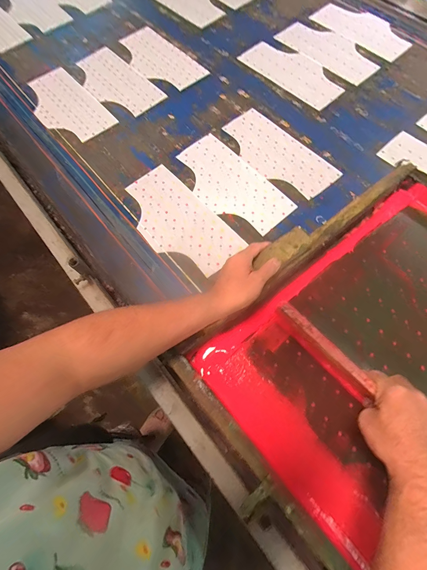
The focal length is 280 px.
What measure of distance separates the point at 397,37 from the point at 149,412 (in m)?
1.760

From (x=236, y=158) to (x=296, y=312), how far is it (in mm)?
451

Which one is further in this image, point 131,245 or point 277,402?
point 131,245

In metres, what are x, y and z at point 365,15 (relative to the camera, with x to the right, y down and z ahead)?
(0.510, -0.903, 0.927)

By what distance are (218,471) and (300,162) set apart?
683mm

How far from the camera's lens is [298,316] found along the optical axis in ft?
1.386

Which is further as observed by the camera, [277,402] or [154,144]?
[154,144]

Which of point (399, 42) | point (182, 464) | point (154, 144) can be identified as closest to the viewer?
point (154, 144)

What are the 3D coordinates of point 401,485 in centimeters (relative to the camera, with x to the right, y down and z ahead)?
(20.2, 21.5, 29.7)

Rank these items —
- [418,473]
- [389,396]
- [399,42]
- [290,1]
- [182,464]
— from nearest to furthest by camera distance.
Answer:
[418,473] → [389,396] → [399,42] → [290,1] → [182,464]

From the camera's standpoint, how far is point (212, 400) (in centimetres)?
44.5

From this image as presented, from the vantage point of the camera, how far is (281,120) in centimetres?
74.4

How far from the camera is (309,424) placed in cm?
46.7

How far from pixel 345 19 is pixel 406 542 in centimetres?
133.6

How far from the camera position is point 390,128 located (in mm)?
722

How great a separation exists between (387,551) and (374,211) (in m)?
0.581

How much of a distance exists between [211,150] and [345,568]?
812mm

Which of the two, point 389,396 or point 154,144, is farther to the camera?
point 154,144

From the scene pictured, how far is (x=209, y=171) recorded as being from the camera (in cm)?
68.4

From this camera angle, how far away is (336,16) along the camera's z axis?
3.046 feet

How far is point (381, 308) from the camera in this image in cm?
53.5

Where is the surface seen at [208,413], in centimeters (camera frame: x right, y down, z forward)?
(-0.9, 20.3, 43.9)

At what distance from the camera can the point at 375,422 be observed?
34.7 cm
